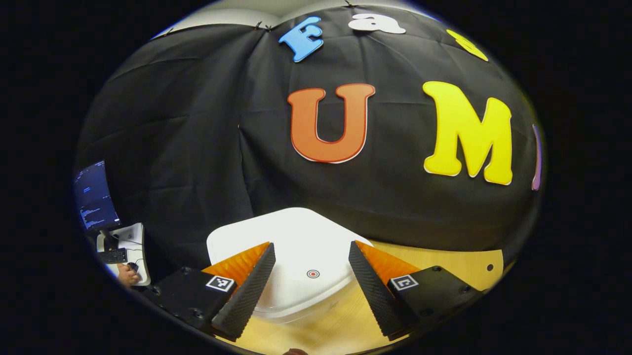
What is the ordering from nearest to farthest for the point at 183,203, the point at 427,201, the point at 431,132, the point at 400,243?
the point at 431,132 < the point at 427,201 < the point at 400,243 < the point at 183,203

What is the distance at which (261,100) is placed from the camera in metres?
0.543

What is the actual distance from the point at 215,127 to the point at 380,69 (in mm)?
701

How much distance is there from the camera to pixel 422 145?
335 millimetres

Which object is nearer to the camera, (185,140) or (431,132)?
(431,132)

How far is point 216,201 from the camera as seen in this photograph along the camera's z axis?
2.144 ft

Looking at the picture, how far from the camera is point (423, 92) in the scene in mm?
288

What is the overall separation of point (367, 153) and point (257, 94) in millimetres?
526

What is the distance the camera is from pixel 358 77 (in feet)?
1.230

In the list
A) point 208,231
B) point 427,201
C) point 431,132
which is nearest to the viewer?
point 431,132

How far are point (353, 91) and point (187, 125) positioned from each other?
0.692m

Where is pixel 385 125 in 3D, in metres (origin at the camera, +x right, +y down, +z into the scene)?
(0.191, -0.172, 0.374)

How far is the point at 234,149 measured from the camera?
25.59 inches

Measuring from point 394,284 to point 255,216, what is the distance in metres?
0.779

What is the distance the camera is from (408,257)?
40.9cm

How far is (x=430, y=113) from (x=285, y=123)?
0.467m

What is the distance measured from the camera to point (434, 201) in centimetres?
34.7

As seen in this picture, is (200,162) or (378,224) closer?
(378,224)

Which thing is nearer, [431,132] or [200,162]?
[431,132]

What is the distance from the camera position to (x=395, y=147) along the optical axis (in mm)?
376

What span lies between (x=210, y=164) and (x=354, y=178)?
0.616 meters

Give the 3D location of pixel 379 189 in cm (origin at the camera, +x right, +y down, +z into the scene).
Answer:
(18.4, 2.6, 42.0)

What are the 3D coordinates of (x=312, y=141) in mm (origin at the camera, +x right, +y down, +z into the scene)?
(-7, -142, 480)
